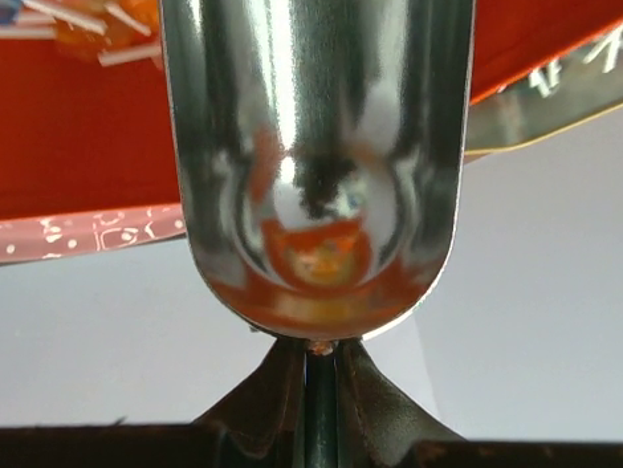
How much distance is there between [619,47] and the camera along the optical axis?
0.700 feet

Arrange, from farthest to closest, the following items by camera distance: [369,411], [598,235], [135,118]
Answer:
[598,235], [135,118], [369,411]

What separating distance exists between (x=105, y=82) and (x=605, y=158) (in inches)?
16.66

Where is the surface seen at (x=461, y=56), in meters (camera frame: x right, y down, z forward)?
(0.027, -0.032, 0.095)

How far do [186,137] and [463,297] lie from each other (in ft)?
1.885

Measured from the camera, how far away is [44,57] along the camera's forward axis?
0.158 metres

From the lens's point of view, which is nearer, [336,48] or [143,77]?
[336,48]

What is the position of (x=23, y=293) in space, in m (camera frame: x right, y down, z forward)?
(-0.277, 0.058, 0.503)

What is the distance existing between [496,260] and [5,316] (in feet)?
1.649

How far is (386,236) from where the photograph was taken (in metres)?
0.107

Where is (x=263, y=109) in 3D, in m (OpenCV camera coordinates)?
(-0.009, -0.023, 0.097)

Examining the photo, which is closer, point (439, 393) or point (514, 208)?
point (514, 208)

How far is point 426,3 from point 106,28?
0.341 feet

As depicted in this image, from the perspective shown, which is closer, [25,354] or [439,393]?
[25,354]

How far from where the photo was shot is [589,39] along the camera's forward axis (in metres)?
0.111

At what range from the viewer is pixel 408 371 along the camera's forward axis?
69.8cm

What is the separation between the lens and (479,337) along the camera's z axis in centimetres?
61.2

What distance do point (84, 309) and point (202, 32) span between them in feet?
1.620

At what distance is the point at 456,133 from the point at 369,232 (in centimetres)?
2.6

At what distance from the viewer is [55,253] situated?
42.4 cm

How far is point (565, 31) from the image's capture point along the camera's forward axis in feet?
0.377

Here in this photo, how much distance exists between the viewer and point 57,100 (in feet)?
0.521

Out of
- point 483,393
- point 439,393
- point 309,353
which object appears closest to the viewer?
point 309,353
